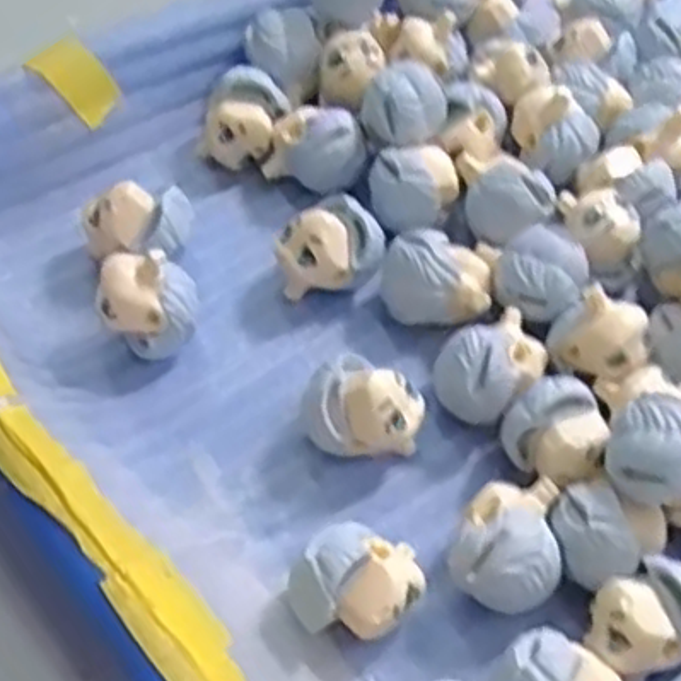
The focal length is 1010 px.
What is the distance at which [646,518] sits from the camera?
220 millimetres

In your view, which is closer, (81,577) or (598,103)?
(81,577)

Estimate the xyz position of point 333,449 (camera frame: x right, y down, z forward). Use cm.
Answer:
(-0.2, 2.6, 23.9)

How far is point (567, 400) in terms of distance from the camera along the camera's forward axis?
0.767 feet

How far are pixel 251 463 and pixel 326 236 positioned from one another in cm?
6.2

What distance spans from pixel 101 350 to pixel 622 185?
146 mm

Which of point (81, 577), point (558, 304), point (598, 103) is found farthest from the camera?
point (598, 103)

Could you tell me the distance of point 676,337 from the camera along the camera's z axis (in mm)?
247

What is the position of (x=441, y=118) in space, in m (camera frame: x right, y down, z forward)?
(0.029, -0.063, 0.292)

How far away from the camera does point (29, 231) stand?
286mm

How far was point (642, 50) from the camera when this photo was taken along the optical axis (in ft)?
1.052

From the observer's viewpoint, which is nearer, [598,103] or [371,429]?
[371,429]

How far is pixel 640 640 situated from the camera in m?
0.202

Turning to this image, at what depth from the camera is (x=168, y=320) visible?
0.823 feet

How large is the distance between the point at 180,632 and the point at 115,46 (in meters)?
0.175

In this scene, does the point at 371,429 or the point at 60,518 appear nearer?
the point at 60,518

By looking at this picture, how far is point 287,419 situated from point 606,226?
96 millimetres

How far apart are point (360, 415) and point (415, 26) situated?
0.446ft

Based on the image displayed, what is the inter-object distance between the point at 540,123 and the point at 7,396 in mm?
164

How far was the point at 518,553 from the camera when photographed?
21.1 cm

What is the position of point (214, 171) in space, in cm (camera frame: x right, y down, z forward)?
(-3.7, -5.0, 30.5)

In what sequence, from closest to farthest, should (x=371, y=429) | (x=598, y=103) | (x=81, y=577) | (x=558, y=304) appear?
(x=81, y=577) → (x=371, y=429) → (x=558, y=304) → (x=598, y=103)

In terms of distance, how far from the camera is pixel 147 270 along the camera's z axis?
0.807 feet
